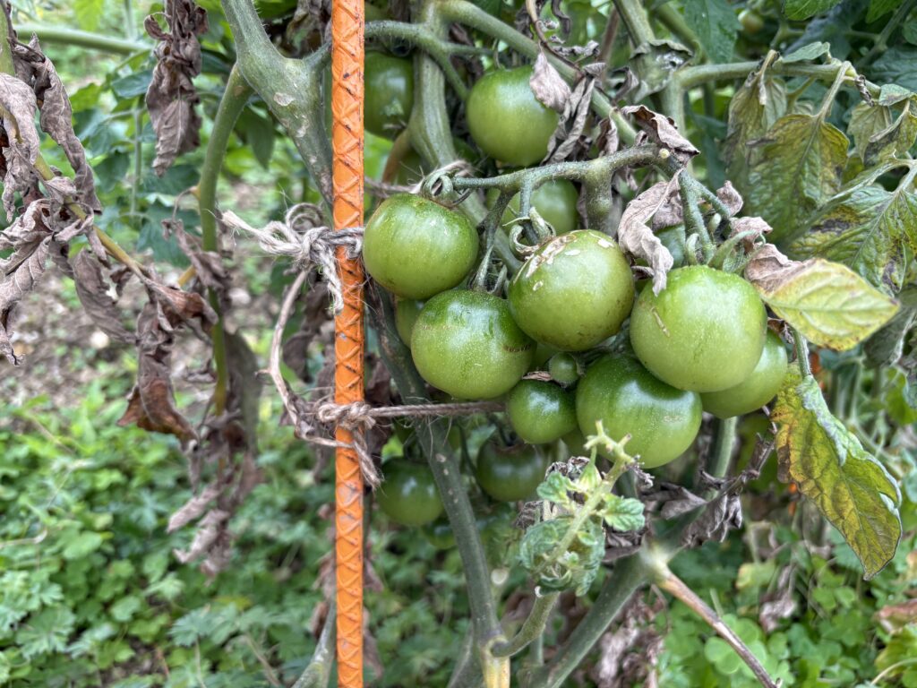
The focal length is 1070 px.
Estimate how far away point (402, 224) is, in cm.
43.7
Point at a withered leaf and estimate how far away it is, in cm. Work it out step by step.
Location: (55, 116)
Endpoints: (29, 43), (97, 210)
Size in the image = √((97 − 29)² + (210 − 43)²) = 180 px
True size ≈ 8.4 cm
Distance from the camera = focal length × true size ÷ size in the image = 1070 × 8.4 ÷ 180 = 49.9 cm
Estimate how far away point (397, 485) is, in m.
0.565
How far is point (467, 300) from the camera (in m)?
0.441
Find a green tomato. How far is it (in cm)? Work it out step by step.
Location: (699, 330)
Endpoints: (630, 335), (766, 323)
Size in the image = √((766 − 630)² + (335 − 323)²) = 137 px
True size ≈ 5.0 cm
Distance from the camera = focal length × true size ÷ size in the image = 1070 × 5.0 ÷ 137 = 39.1 cm
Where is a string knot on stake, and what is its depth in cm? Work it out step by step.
Location: (305, 243)
Endpoints: (225, 212), (351, 258)
Size in the image = √((351 − 225)² + (258 − 212)²) = 134 px
True size ≈ 6.0 cm
Distance from the camera = focal length × true size ÷ size in the image = 1070 × 6.0 ÷ 134 = 47.9 cm
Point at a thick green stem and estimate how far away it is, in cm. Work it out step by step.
Location: (444, 479)
Endpoints: (381, 297), (499, 639)
Size in the image = √((499 − 381)² + (639 − 297)²) = 362 px
True size ≈ 17.6 cm
Distance from the camera = focal length × true size ÷ size in the image = 1070 × 17.6 ÷ 362 = 52.0 cm
